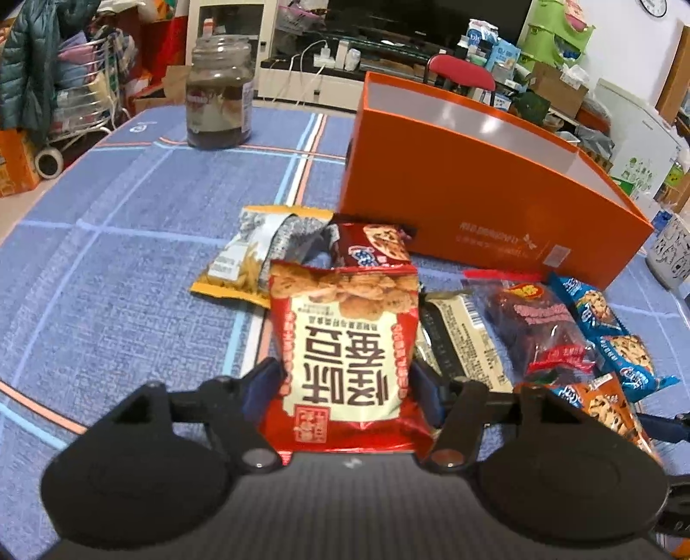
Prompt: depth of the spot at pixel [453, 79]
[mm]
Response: 1065 millimeters

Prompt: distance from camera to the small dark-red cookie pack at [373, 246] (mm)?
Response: 201 millimeters

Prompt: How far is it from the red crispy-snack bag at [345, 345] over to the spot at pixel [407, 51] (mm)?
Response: 1572 millimeters

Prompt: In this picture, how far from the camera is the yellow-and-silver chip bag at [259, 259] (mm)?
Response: 183 millimeters

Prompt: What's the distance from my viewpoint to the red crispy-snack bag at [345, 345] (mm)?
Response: 145 millimeters

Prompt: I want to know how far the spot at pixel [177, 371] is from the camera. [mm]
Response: 150 millimeters

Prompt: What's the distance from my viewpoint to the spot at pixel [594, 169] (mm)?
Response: 288 millimeters

